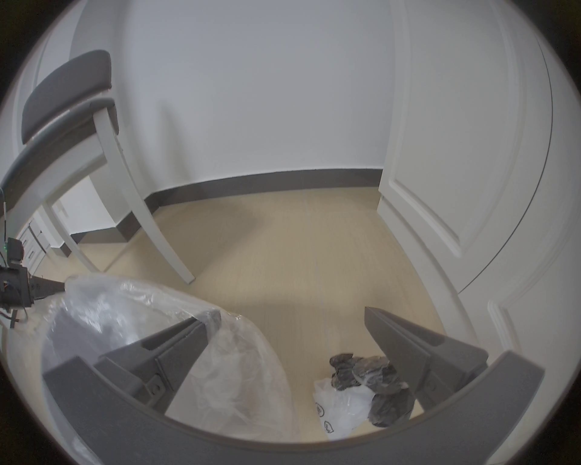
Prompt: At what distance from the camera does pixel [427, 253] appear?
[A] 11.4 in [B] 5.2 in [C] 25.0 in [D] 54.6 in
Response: A

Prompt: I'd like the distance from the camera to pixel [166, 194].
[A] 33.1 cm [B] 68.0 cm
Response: B

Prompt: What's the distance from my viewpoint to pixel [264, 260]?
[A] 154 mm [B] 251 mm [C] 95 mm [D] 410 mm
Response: D

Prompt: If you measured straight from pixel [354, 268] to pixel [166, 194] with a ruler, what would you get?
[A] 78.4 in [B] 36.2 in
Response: B

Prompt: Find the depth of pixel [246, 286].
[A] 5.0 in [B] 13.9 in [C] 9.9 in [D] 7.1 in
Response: B

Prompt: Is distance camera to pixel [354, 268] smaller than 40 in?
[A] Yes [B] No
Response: A

